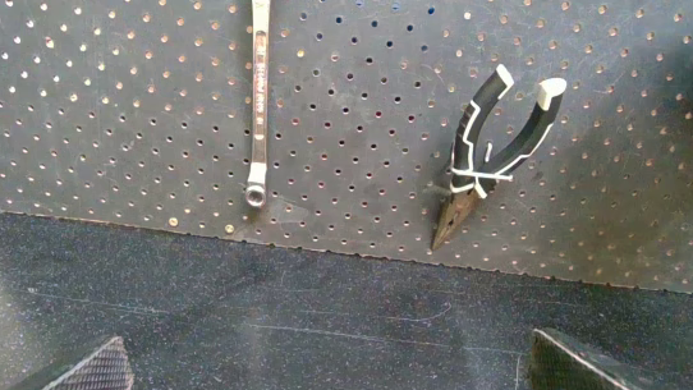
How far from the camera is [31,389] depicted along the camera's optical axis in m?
0.068

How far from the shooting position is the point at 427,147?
0.340 meters

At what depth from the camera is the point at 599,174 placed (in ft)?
1.145

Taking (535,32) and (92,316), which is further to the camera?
(535,32)

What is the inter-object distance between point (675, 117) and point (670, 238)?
10.9cm

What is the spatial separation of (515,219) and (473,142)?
4.11 inches

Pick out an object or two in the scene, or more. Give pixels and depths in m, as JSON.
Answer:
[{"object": "wrench", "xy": [258, 90], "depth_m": 0.308}]

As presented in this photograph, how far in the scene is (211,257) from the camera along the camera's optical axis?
0.356 meters

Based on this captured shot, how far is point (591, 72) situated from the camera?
0.316 meters

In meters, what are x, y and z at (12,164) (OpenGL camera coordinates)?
(-0.299, 0.028, -0.348)

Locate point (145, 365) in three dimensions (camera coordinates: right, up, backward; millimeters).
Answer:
(-129, -109, -254)

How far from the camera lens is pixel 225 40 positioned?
0.306 meters

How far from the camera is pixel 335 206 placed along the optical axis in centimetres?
36.3

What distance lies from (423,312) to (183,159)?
235 mm

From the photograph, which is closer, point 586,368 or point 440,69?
point 586,368

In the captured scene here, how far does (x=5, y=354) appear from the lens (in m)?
0.244

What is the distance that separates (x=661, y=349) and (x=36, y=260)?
50.0 cm
